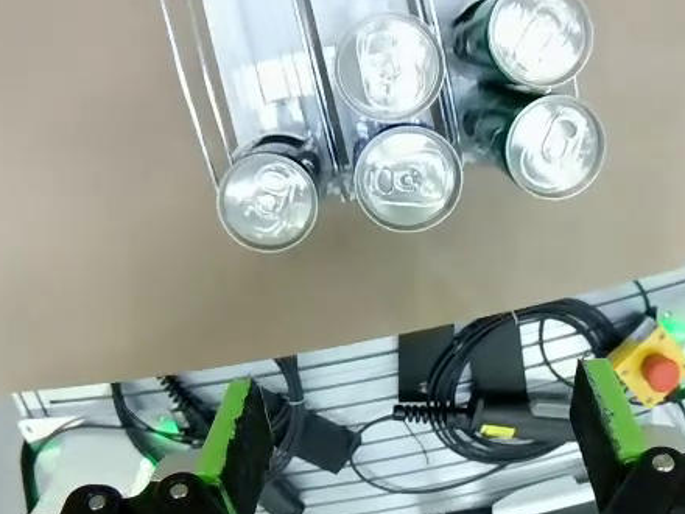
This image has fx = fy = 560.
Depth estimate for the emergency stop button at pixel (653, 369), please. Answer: About 519 millimetres from the camera.
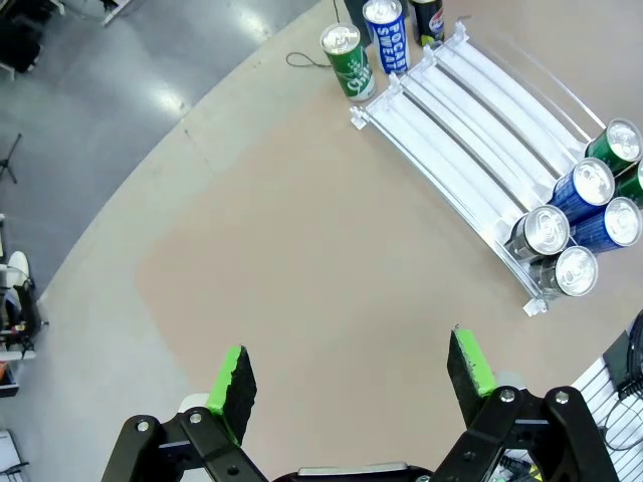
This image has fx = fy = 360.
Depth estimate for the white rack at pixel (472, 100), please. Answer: About 478 millimetres from the camera.
